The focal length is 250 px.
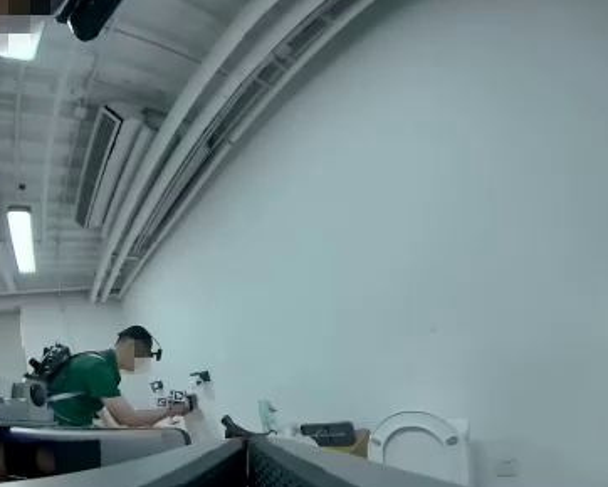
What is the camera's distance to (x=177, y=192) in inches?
81.12

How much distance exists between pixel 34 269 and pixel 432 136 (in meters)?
3.517

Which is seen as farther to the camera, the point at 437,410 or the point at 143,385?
the point at 143,385

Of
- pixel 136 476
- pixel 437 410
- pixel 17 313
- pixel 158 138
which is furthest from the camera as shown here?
pixel 17 313

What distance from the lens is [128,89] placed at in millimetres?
1454

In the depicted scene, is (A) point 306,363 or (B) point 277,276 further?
(B) point 277,276

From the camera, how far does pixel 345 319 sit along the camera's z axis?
1202mm

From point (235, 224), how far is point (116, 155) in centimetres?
99.5

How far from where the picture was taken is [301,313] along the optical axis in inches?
53.31

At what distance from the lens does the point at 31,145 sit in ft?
4.186

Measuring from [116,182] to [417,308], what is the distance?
2201mm

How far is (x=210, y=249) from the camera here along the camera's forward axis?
191.6 cm

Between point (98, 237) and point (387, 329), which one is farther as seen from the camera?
point (98, 237)

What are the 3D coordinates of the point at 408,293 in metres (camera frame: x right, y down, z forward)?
(0.443, 0.190, 1.053)

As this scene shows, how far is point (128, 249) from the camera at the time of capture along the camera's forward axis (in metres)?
2.310

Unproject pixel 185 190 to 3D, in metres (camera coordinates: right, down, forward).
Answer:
(-0.969, -0.484, 2.037)

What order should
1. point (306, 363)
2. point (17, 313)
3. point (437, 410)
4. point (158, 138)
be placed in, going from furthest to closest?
point (17, 313), point (158, 138), point (306, 363), point (437, 410)

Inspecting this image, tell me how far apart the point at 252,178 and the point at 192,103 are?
59.2 cm

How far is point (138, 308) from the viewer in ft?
9.338

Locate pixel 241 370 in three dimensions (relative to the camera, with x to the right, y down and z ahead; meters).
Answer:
(-0.421, 0.875, 1.581)

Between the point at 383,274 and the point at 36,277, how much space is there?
13.641 ft

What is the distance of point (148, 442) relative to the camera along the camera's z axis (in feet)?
0.287

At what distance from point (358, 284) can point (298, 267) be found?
1.188 ft
